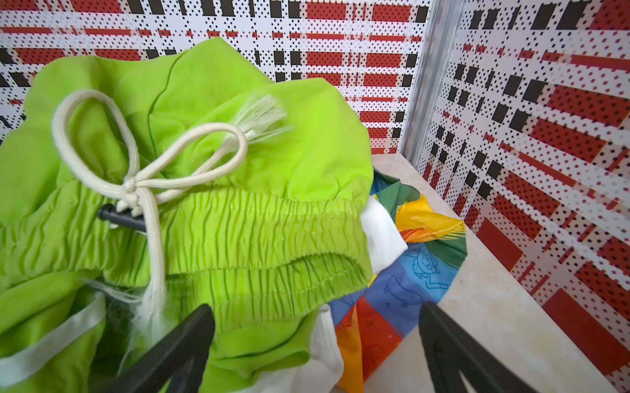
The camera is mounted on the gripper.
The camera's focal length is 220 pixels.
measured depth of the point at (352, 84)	45 centimeters
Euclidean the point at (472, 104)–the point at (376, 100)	17 centimeters
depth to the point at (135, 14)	35 centimeters
